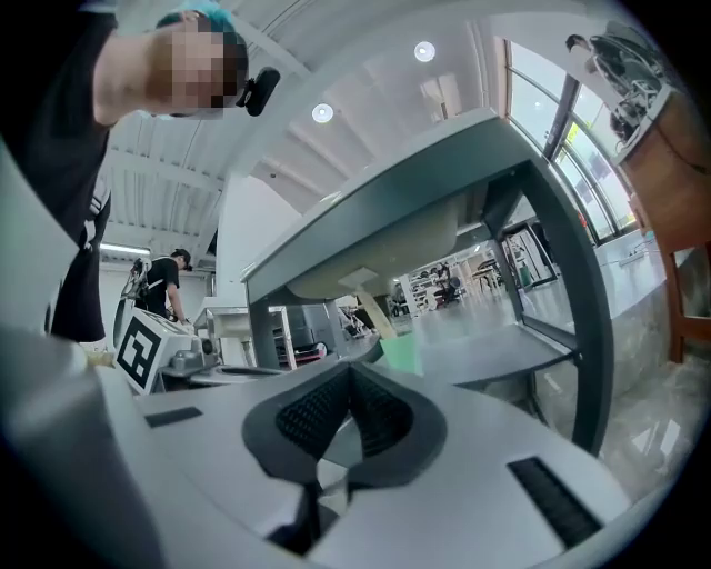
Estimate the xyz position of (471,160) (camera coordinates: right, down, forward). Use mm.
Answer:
(143, -148, 155)

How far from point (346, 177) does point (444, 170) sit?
739.0 cm

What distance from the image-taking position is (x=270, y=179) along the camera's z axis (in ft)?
17.404

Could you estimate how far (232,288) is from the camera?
51.45 inches

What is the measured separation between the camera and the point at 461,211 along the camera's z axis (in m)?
0.365

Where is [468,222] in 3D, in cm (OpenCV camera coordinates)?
(33.8, -17.5, 43.0)

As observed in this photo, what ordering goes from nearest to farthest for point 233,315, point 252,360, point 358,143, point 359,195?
1. point 359,195
2. point 233,315
3. point 252,360
4. point 358,143

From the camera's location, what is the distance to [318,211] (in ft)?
0.930

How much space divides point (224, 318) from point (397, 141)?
6988 millimetres

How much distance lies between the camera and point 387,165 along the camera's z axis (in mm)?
214

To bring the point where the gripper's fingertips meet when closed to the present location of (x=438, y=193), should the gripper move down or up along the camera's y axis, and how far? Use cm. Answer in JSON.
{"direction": "up", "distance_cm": 16.1}

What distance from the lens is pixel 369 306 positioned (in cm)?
32.5

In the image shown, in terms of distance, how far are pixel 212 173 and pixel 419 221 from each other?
303.7cm

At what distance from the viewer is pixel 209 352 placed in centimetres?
16.2

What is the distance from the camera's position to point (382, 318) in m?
0.312

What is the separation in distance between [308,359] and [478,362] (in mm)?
1239

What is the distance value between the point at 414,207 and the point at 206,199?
3477 mm

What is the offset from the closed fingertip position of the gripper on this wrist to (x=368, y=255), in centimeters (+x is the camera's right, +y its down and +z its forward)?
(3.3, -10.3, 20.8)

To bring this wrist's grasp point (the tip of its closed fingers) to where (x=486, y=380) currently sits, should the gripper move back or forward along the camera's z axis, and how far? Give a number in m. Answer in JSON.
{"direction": "forward", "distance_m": 0.091}

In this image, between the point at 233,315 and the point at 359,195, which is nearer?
the point at 359,195

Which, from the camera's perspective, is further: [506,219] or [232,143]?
[232,143]

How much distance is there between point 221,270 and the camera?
1.271 m

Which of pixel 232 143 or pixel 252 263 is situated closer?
pixel 252 263

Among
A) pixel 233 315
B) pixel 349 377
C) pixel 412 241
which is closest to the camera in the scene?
pixel 349 377

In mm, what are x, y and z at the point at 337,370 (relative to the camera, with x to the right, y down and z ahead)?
(-11, 55, 96)

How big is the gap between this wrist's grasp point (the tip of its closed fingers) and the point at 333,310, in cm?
61.7

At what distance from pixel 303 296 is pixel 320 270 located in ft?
0.542
